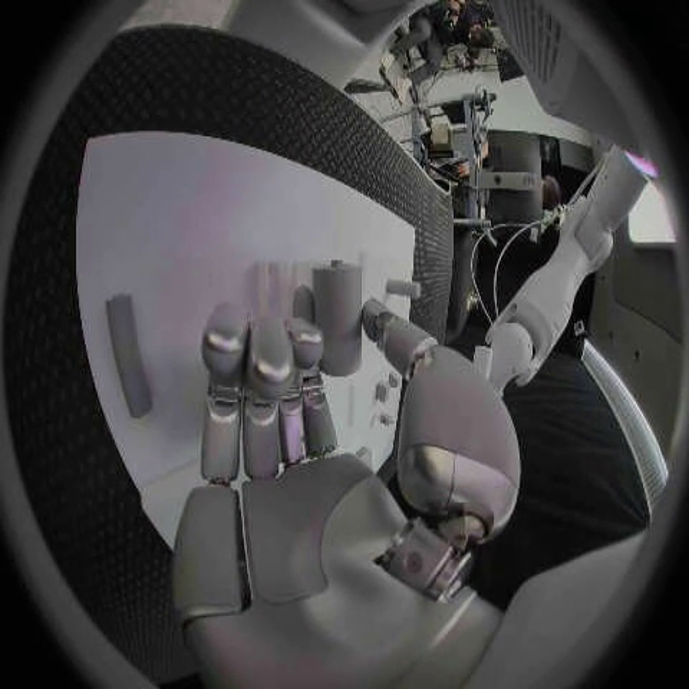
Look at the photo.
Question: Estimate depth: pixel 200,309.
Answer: ~9.6 centimetres

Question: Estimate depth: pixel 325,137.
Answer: ~13.7 centimetres

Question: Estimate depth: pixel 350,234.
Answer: ~17.6 centimetres

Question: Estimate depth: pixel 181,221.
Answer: ~7.7 centimetres

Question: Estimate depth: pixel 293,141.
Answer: ~11.8 centimetres

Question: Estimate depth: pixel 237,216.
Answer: ~10.1 centimetres

